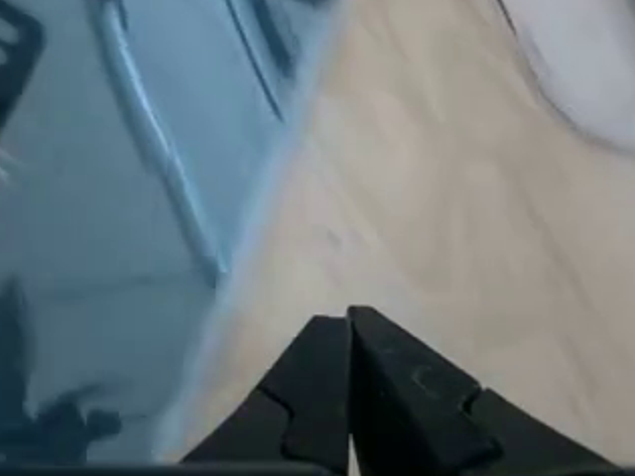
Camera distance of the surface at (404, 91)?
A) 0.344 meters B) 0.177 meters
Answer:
B
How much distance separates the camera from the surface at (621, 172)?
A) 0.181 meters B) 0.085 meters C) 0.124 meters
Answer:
A
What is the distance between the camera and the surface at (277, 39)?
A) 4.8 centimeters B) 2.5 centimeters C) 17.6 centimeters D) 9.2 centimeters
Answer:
C
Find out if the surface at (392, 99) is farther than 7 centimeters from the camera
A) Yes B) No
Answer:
A
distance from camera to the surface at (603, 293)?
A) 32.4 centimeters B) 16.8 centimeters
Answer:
B
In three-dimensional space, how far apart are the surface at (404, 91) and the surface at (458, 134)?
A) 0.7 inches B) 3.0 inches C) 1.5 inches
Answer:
A
